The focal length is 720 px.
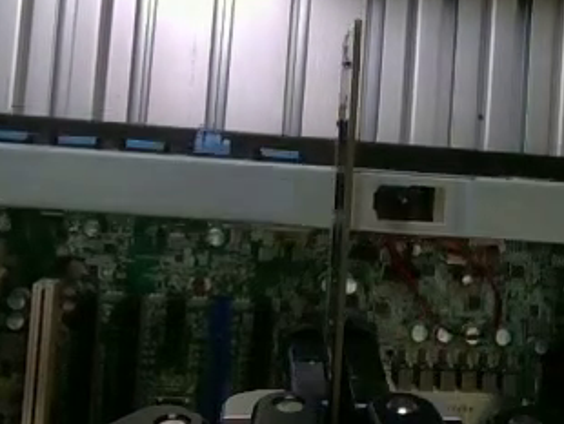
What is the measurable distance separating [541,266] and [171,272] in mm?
182

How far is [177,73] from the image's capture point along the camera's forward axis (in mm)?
357

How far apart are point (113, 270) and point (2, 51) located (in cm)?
12.2

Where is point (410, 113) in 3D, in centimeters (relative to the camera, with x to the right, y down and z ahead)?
(6.6, -5.1, 36.9)

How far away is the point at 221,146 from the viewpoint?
0.347 metres

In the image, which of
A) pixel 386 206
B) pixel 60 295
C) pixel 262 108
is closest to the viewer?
pixel 386 206

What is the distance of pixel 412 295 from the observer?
14.01 inches

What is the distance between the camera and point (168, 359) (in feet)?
1.140

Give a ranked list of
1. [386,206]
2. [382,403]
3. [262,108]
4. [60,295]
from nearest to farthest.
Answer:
1. [382,403]
2. [386,206]
3. [60,295]
4. [262,108]

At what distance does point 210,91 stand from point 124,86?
0.043 m

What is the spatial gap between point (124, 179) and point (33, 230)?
0.165 m

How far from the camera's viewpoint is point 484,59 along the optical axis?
37.2cm

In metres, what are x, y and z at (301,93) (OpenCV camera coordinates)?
(0.010, -0.061, 0.364)

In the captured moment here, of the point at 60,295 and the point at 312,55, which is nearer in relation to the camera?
the point at 60,295

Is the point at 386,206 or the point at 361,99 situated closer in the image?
the point at 386,206

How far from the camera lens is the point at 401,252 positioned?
34.8 centimetres

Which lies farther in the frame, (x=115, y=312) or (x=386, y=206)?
(x=115, y=312)

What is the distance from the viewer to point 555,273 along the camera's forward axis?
0.362 meters

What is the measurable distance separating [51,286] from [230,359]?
9.0cm

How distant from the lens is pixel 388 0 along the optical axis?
36.6 cm

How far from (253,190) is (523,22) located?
24.2 centimetres

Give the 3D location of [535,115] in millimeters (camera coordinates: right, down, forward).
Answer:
(134, -51, 375)

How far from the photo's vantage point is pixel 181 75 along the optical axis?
0.358m
